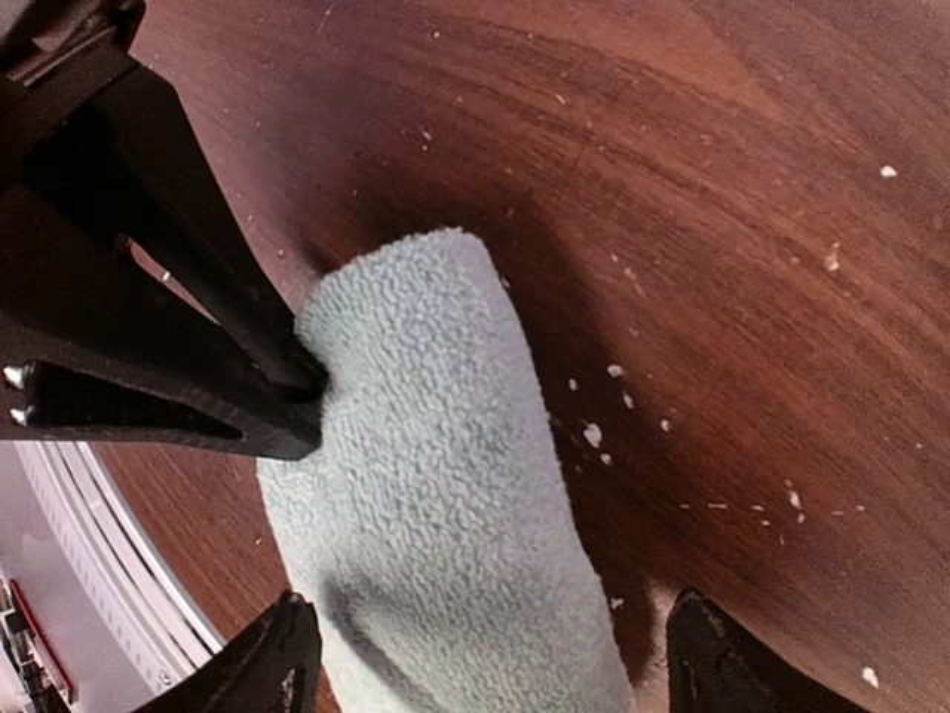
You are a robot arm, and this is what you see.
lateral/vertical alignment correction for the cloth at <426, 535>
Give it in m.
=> 0.011 to the left and 0.024 up
